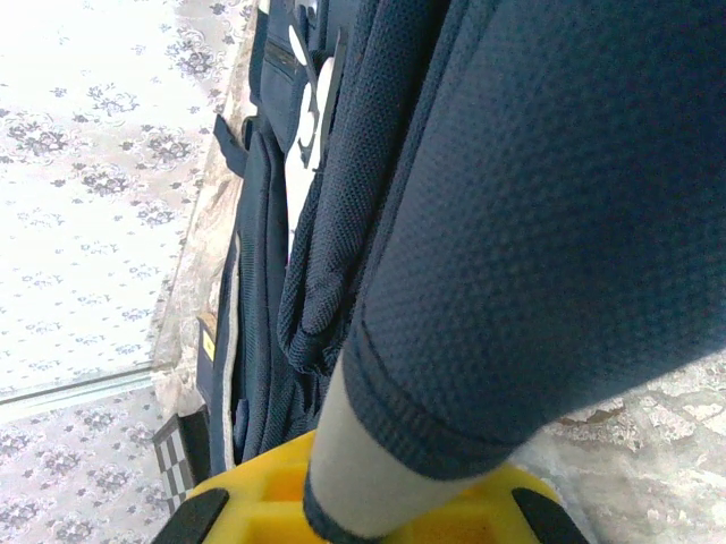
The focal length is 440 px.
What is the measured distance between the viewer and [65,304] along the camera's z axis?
25.76 inches

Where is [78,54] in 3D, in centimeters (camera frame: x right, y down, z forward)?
(-26.4, -20.1, 40.4)

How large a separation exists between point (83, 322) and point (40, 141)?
356 mm

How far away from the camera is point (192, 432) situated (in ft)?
1.974

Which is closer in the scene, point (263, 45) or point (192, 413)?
point (263, 45)

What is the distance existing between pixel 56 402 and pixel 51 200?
0.465 meters

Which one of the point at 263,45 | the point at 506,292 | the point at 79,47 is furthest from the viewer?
the point at 79,47

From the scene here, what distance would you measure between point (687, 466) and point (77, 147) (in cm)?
57.4

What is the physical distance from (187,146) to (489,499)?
56.3cm

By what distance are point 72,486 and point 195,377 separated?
34.1cm

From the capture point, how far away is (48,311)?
647 millimetres

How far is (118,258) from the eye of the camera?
633 millimetres

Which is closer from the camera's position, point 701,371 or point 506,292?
point 506,292

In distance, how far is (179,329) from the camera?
0.687m

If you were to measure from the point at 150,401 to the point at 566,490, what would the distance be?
83.2cm

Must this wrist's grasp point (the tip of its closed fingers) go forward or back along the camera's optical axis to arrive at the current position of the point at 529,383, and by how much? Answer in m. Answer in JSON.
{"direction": "back", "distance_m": 0.048}

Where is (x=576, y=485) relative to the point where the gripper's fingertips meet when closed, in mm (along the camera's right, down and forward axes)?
(105, 71, 126)

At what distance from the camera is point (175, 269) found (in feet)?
2.322

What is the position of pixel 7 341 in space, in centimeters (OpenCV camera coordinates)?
(-53.5, 10.4, 65.7)

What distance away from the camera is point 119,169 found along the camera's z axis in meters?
0.519

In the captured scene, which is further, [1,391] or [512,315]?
[1,391]

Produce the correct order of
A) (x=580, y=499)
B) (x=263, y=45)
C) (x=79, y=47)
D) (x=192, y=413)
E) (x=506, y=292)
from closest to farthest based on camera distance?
(x=506, y=292) < (x=580, y=499) < (x=263, y=45) < (x=79, y=47) < (x=192, y=413)

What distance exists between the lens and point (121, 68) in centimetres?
43.1

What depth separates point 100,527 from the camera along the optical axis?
709mm

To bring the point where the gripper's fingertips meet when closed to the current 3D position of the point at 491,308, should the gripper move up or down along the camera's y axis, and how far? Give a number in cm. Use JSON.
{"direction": "up", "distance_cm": 3.2}

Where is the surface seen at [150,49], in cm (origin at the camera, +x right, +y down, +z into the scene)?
(-21.0, -21.9, 43.0)

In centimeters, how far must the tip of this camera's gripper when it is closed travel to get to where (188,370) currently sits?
65.1
